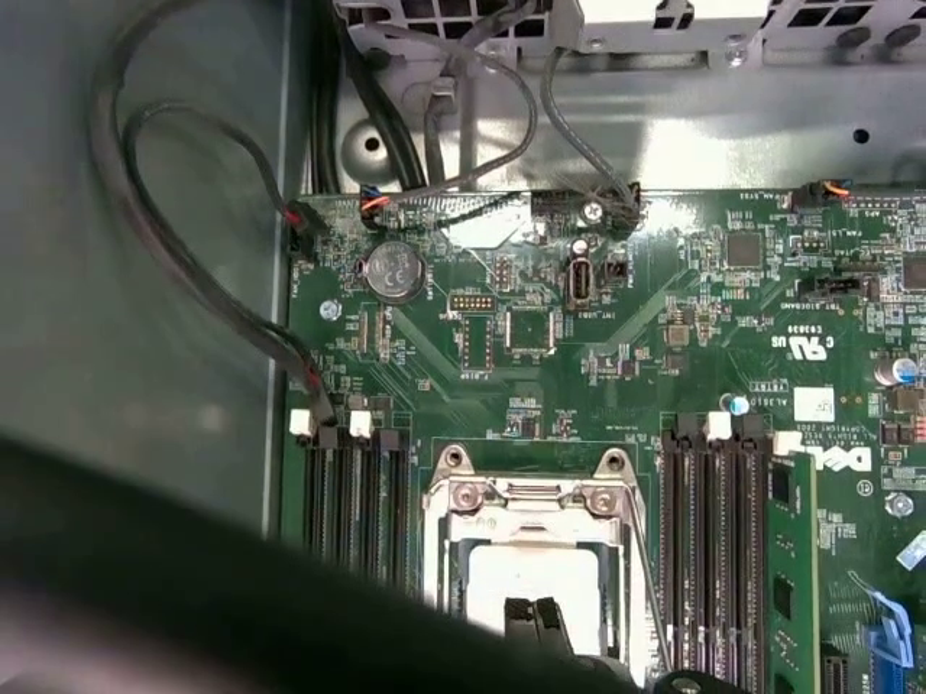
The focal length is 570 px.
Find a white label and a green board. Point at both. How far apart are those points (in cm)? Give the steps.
White label: at (815, 404), depth: about 19.2 cm
Green board: at (705, 310), depth: about 19.8 cm
Difference in the image plane: about 4.8 cm
Depth difference = 19.8 - 19.2 = 0.6 cm
Distance = sqrt(difference in the image plane^2 + depth difference^2) = sqrt(4.8^2 + 0.6^2) = 4.8 cm
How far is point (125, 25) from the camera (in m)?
0.126
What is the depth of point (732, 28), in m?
0.126
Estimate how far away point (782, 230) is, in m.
0.198
